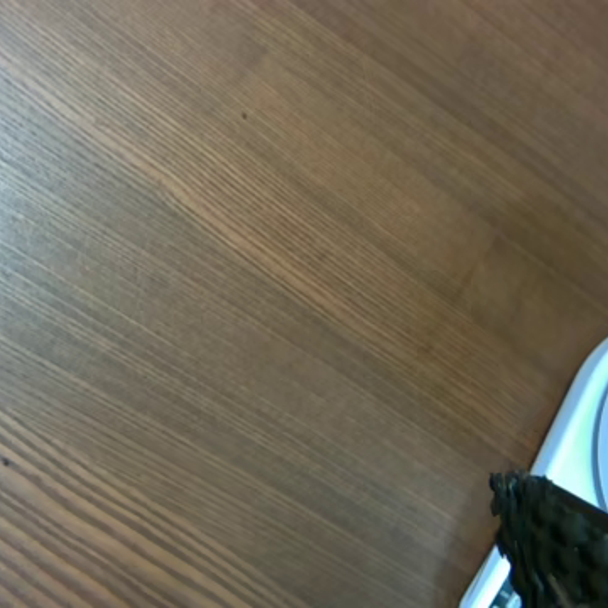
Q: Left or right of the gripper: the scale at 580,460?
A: right
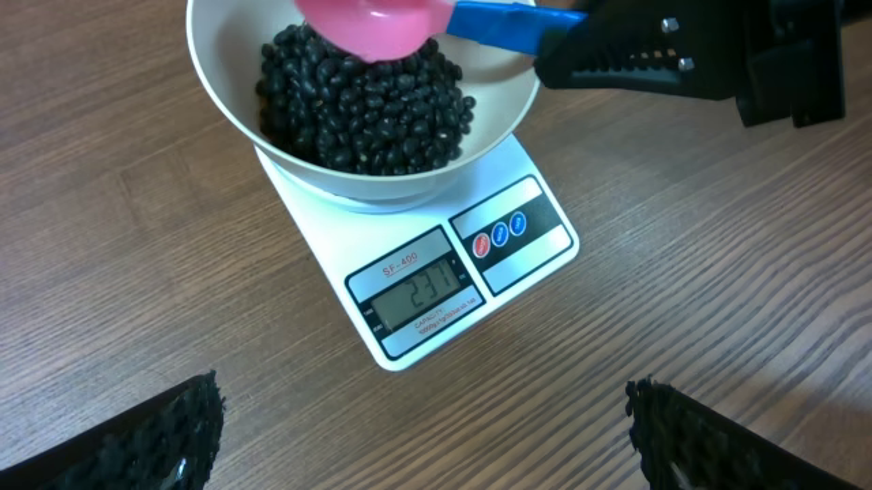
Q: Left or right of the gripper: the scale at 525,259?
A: right
